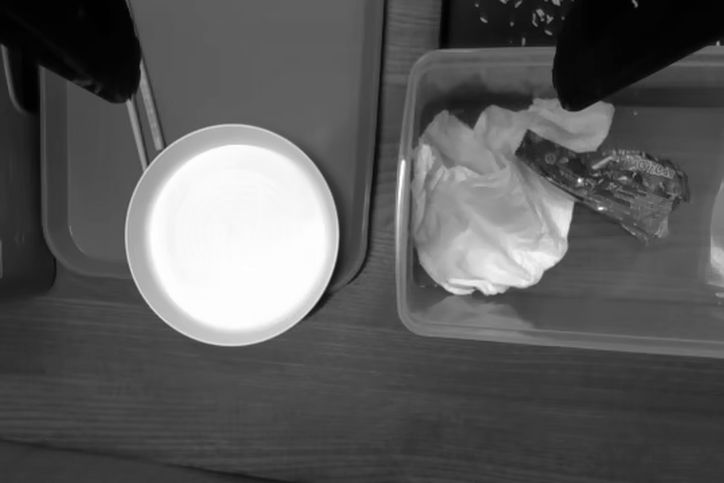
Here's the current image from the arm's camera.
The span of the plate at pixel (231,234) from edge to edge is 188 mm.
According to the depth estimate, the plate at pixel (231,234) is 390 mm from the camera.
